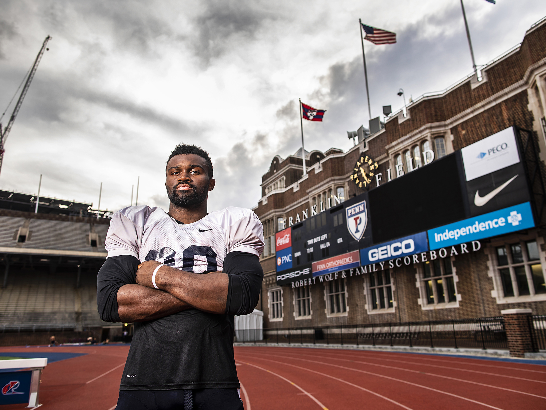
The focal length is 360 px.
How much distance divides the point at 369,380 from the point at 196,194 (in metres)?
8.78

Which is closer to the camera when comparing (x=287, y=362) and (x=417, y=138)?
(x=287, y=362)

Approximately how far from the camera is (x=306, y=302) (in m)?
27.0

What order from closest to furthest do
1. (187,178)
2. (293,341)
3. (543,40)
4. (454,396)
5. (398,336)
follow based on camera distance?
1. (187,178)
2. (454,396)
3. (543,40)
4. (398,336)
5. (293,341)

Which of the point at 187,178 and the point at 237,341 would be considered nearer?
the point at 187,178

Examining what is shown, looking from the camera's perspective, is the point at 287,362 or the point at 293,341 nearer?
the point at 287,362

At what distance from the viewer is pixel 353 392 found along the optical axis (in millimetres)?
7810

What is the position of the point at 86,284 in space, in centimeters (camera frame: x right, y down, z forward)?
(-2127, 902, 4150)

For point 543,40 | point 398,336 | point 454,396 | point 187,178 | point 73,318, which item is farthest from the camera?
point 73,318

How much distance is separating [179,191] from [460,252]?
53.3 ft

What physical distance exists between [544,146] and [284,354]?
1467 cm

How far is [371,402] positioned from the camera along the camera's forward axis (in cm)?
693

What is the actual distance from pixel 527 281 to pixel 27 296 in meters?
42.6

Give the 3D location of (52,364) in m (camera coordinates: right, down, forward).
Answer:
(-9.73, 7.04, 16.05)

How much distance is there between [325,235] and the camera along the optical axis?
2283cm

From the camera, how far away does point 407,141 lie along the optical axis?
63.7 ft

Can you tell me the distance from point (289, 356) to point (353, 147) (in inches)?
560

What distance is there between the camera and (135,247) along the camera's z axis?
1.99 meters

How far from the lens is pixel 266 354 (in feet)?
62.1

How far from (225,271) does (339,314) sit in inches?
907

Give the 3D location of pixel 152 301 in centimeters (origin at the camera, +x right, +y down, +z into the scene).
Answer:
(-58, 46, 174)

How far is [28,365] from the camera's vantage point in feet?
23.1

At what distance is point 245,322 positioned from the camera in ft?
99.8
